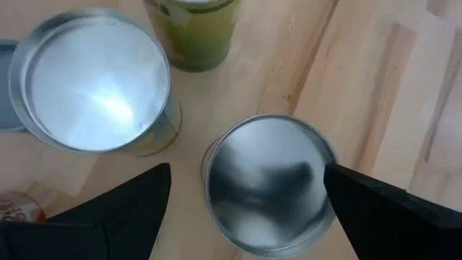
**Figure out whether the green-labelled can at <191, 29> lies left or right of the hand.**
left

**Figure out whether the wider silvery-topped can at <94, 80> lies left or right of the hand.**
left

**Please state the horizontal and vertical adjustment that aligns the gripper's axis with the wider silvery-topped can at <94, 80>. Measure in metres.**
0.072 to the left; 0.041 up

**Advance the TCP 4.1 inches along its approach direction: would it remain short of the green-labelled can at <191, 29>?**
no

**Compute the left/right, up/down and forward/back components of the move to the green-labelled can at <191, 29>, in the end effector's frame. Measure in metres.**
0.034 to the left; 0.064 up; 0.056 forward

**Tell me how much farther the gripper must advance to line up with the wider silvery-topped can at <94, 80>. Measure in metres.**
0.011

